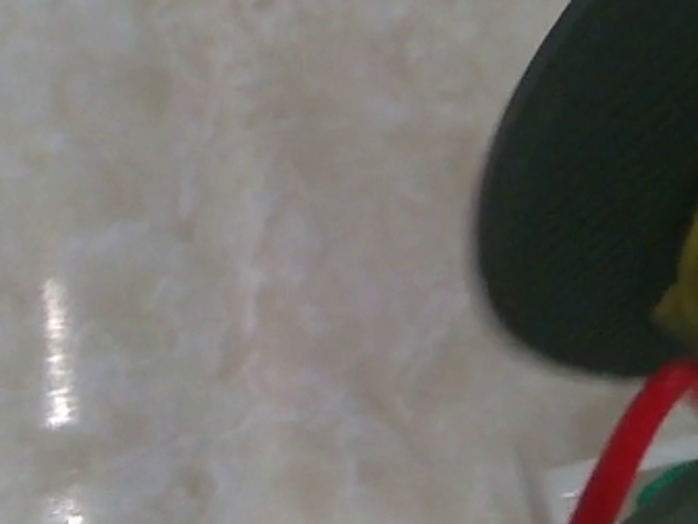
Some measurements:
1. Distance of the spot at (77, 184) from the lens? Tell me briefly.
Roughly 0.396 m from the viewpoint.
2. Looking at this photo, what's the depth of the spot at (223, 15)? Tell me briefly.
The spot at (223, 15) sits about 0.454 m away.
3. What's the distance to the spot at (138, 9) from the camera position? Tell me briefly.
It's roughly 0.440 m from the lens.
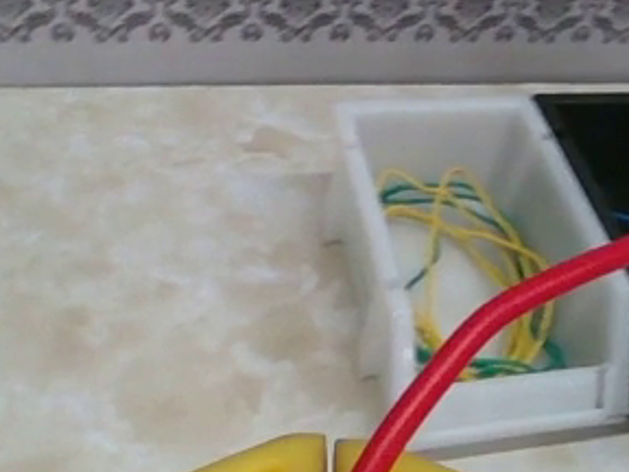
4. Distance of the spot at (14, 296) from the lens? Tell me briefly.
Roughly 0.454 m from the viewpoint.
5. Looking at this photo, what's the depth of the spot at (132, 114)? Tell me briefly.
The spot at (132, 114) sits about 0.551 m away.
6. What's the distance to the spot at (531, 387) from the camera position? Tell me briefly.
It's roughly 0.411 m from the lens.
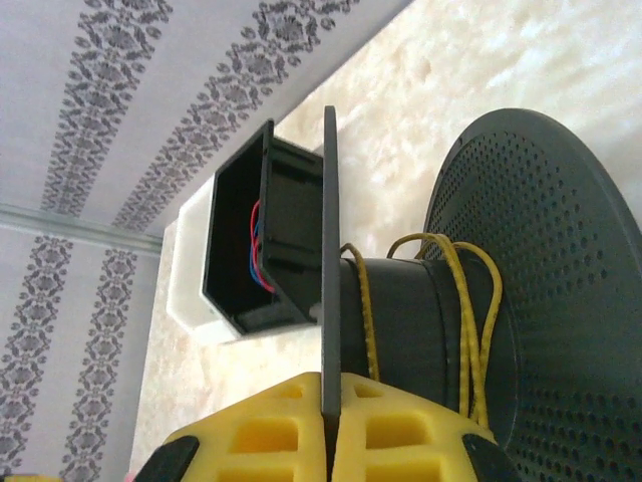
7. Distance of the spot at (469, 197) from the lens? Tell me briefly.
Roughly 0.187 m from the viewpoint.
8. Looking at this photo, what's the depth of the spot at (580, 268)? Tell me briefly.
The spot at (580, 268) sits about 0.121 m away.
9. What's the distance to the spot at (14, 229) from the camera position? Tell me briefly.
It's roughly 0.794 m from the lens.
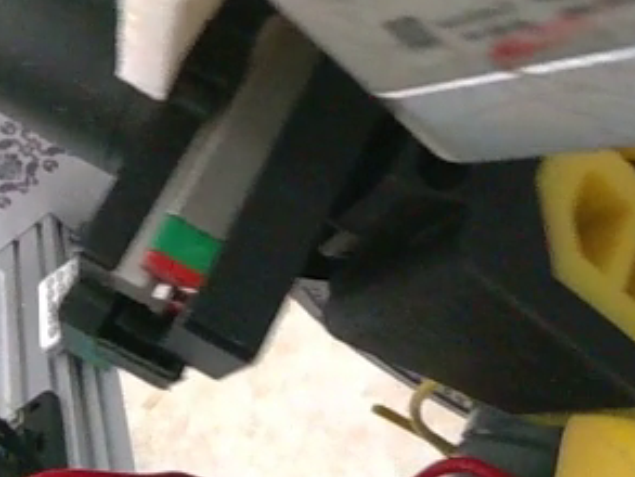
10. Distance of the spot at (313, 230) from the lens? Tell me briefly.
Roughly 0.090 m from the viewpoint.
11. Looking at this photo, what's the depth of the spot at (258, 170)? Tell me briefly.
The spot at (258, 170) sits about 0.091 m away.
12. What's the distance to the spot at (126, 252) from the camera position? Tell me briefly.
It's roughly 0.092 m from the lens.
